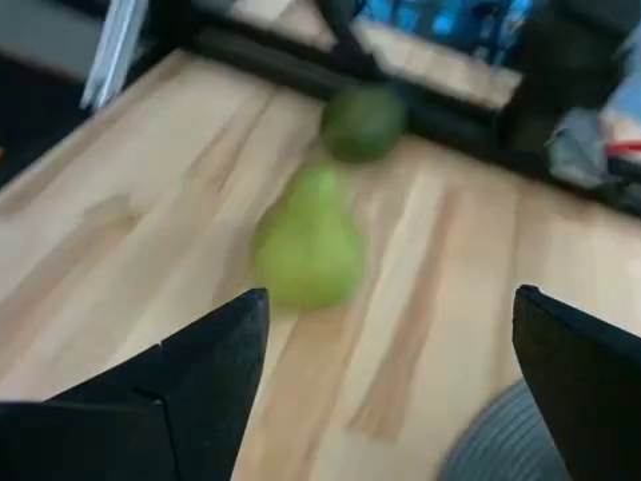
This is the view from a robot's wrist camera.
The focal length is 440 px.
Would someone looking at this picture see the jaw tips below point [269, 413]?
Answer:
No.
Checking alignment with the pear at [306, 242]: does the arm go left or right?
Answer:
Left.
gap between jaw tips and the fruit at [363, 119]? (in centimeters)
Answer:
27.1cm.
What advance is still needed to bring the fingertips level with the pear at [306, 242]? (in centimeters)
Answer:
14.0cm.
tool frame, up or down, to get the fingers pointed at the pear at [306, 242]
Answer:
Down.
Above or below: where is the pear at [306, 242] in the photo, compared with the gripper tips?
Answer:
Above.
